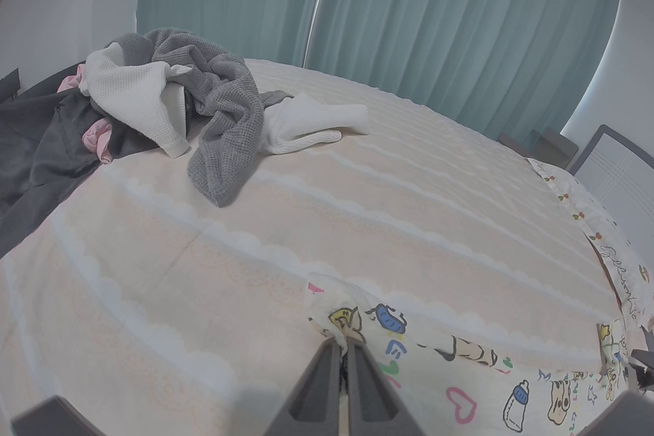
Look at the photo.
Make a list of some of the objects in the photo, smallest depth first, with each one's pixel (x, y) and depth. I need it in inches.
gray knit clothing: [221, 86], 6.6 in
white knit clothing: [300, 122], 9.2 in

